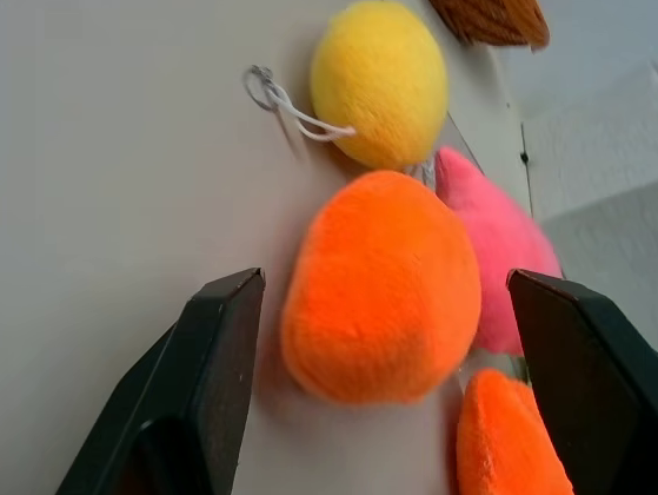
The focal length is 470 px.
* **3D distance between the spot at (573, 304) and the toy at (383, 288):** 0.05 m
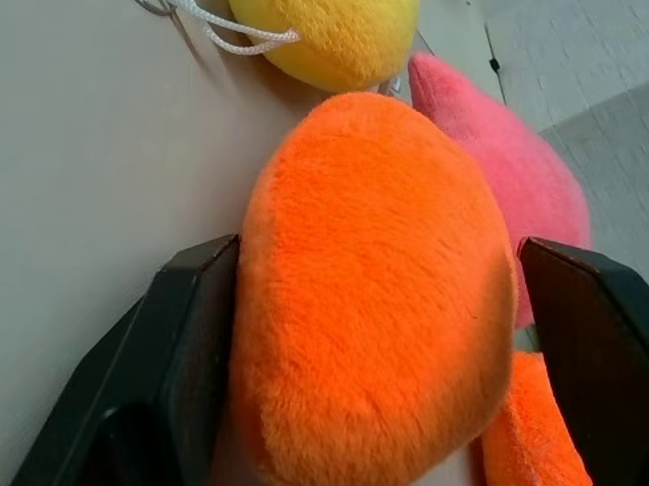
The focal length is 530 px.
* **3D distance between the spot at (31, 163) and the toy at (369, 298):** 0.06 m
